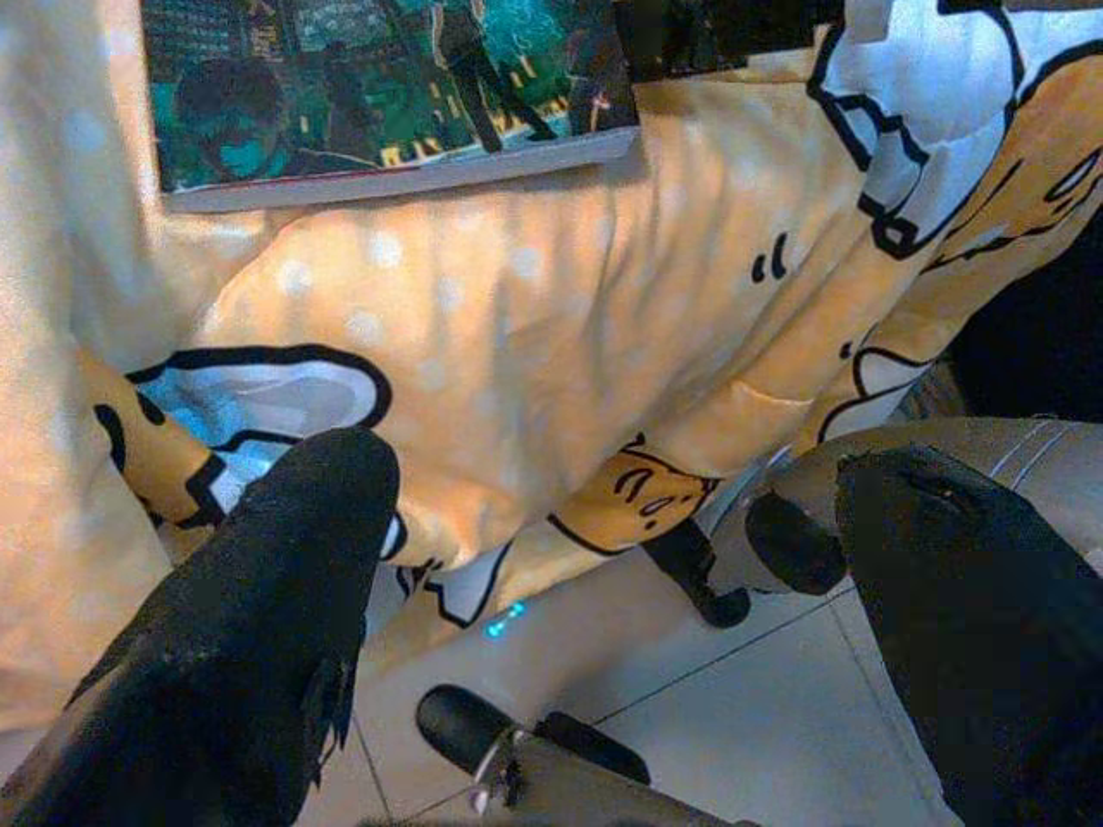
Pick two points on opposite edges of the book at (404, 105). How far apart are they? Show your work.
Physical span ~ 14.0 cm
Opposite edges: (152, 105), (633, 105)
Apparent span = 633 - 152 = 481 px
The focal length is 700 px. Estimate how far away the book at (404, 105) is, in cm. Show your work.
Depth = focal length * physical span / apparent span = 700 * 14.0 / 481 = 20.4 cm
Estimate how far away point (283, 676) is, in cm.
6.4
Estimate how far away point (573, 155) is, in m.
0.22
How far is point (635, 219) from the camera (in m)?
0.24
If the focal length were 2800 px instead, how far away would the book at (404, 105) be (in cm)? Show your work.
Depth = focal length * physical span / apparent span = 2800 * 14.0 / 481 = 81.5 cm
